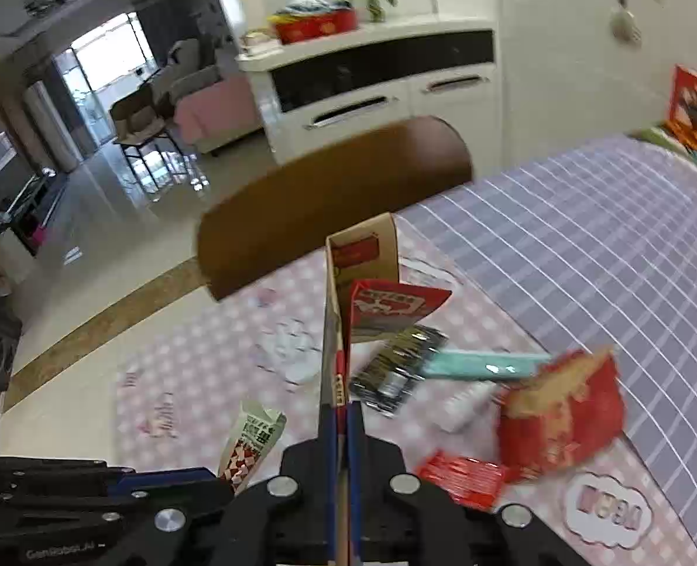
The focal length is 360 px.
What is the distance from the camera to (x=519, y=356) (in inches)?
11.93

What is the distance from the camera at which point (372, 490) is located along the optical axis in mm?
75

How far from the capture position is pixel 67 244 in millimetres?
2362

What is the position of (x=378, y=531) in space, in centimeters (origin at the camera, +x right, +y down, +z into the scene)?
(0.7, 5.1, 6.2)

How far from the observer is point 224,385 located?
1.112 ft

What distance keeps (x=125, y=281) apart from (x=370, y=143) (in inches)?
70.02

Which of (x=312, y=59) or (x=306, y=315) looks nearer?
(x=306, y=315)

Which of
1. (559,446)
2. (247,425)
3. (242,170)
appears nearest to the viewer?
(247,425)

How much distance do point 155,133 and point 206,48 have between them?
2476 mm

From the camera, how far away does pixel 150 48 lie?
4.17m

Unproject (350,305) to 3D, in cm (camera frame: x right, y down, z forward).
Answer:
(0.1, 1.0, 15.3)

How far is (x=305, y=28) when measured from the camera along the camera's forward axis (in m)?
0.89

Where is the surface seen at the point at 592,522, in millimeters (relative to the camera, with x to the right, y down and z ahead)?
(198, 181, 188)

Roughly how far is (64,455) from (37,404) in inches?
18.07

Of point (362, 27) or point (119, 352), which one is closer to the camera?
point (362, 27)

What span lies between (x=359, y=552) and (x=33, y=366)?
2.30 m

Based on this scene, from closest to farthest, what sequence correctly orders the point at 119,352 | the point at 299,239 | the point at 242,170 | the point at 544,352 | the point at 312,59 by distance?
the point at 544,352 < the point at 299,239 < the point at 312,59 < the point at 119,352 < the point at 242,170

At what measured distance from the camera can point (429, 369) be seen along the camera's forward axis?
311 mm

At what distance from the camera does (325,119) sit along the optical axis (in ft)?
3.44

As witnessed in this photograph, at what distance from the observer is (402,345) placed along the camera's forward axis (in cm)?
32.8

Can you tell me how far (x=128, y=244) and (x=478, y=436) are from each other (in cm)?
236.7

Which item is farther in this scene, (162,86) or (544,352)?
(162,86)

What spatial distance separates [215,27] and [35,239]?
10.671 ft
